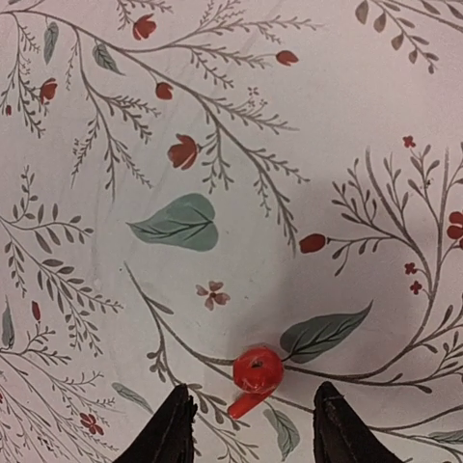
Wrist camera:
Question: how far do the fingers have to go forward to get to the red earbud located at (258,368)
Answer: Approximately 0.4 in.

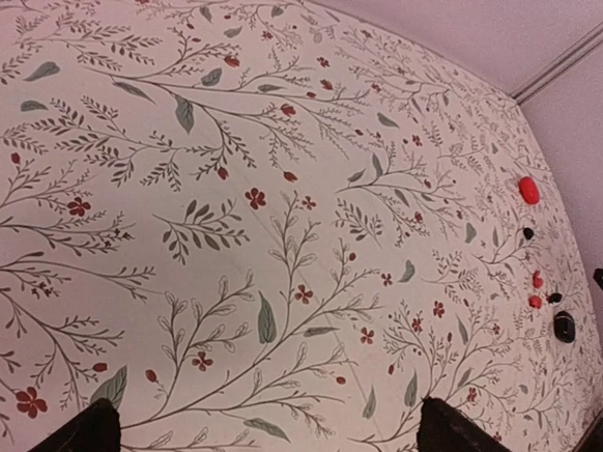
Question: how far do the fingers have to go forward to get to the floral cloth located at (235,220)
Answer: Approximately 6.7 in.

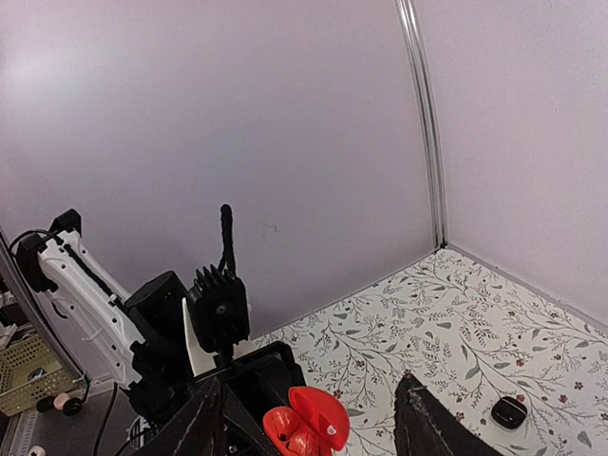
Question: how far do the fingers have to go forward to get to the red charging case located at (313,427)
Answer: Approximately 1.1 in.

